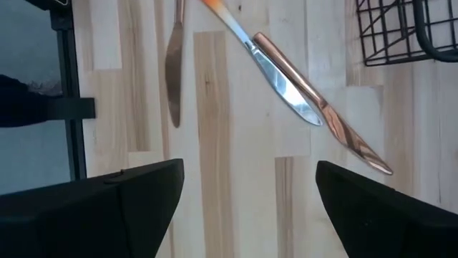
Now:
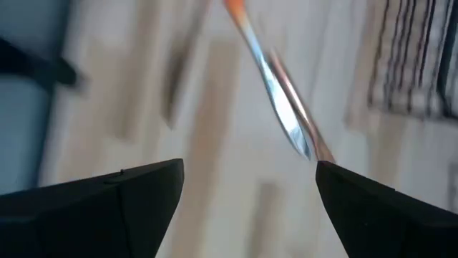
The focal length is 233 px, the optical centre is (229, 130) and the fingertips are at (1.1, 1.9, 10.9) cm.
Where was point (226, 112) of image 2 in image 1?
[227, 101]
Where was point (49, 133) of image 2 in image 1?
[78, 157]
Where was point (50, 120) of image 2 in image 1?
[77, 144]
